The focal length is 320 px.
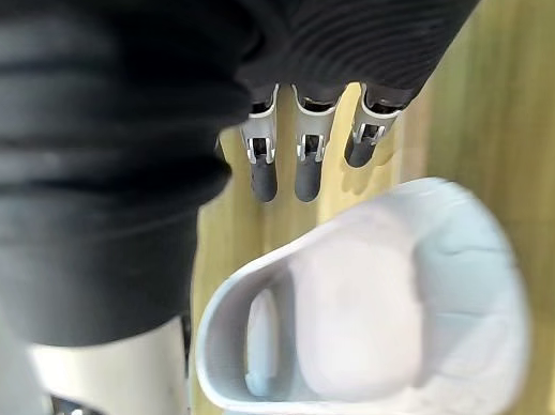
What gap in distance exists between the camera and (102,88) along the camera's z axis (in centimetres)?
4.1

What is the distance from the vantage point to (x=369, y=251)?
0.465 feet

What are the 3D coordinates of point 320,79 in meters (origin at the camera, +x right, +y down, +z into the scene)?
(0.010, -0.030, 0.075)

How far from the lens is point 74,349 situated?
0.051m

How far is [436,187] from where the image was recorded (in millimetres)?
130

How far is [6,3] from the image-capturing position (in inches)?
1.35

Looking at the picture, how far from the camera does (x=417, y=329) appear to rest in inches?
5.05

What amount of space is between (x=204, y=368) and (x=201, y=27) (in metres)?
0.200

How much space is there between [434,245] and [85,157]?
12.3 cm

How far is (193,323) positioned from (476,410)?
279 mm

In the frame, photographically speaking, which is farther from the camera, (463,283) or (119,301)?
(463,283)

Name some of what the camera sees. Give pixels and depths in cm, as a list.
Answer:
- grey slipper (385, 307): 13.9 cm

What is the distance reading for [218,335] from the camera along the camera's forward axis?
0.209m

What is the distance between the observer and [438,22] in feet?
0.208

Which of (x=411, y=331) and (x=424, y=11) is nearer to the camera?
(x=424, y=11)

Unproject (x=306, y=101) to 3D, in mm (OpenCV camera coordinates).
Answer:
(11, -39, 119)

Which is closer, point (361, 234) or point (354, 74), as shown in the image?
point (354, 74)
